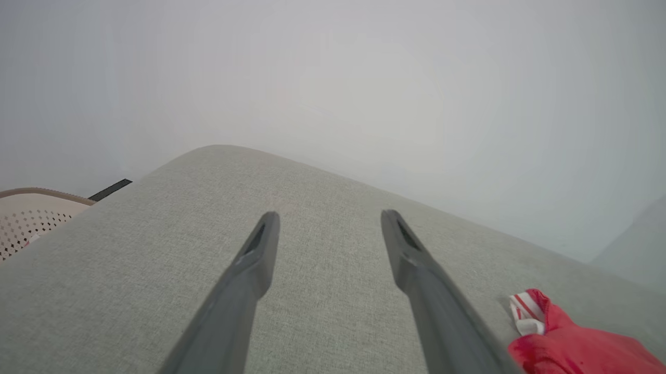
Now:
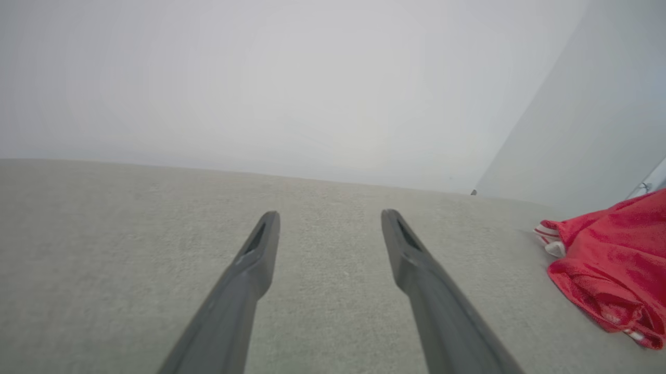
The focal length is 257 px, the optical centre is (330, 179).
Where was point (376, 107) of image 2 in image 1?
[501, 163]
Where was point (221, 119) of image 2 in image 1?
[375, 150]
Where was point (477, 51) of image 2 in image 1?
[612, 129]
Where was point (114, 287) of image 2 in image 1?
[346, 231]
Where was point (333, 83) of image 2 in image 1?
[468, 138]
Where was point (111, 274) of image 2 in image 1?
[342, 224]
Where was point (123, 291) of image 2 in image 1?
[351, 234]
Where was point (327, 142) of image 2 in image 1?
[450, 182]
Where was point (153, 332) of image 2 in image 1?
[371, 258]
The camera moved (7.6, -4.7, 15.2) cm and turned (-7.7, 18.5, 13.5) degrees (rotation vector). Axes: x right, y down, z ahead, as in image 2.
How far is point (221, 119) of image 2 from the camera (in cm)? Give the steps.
In image 1: (375, 150)
Lens distortion: small
Without the rotation = (375, 150) rotated by (7.7, -18.5, -13.5) degrees = (280, 114)
Parallax in x = 280 − 221 = 59 px
Pixels from centre = 280 − 330 = -50 px
Depth = (focal length × move right − pixels from centre × move ahead) / parallax = (257 × 7.6 − (-50) × 15.2) / 59 = (1953.2 − (-760)) / 59 = 2713.2 / 59 = 46.0 cm
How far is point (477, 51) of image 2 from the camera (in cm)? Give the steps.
In image 1: (612, 129)
Lens distortion: too large to triangulate
Depth by eye ≈ 51.4 cm
